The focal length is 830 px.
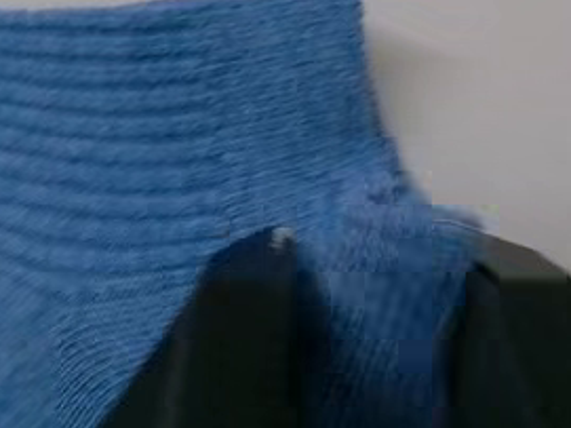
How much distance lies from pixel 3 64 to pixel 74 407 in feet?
0.16

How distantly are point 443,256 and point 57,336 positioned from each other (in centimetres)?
4.8

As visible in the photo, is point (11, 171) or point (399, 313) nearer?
point (399, 313)

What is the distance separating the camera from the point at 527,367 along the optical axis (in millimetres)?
67

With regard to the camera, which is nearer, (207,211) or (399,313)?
(399,313)

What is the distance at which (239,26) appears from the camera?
0.11 metres

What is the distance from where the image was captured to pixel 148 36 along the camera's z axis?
111 millimetres

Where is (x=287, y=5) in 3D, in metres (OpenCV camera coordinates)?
(0.000, -0.028, 0.110)

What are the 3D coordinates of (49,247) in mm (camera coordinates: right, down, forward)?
(-30, 4, 104)

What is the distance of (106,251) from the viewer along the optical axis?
4.04 inches

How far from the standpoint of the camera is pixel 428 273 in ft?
0.26

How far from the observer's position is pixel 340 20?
0.11m

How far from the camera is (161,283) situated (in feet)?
0.33

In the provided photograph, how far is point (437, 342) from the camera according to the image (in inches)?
3.19

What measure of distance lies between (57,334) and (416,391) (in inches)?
1.72

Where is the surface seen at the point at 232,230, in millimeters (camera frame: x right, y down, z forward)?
(-6, 2, 100)

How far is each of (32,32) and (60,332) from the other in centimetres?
4.2

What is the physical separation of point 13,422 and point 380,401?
0.141 feet

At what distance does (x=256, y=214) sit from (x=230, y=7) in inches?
1.20

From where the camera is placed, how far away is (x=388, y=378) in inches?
3.24
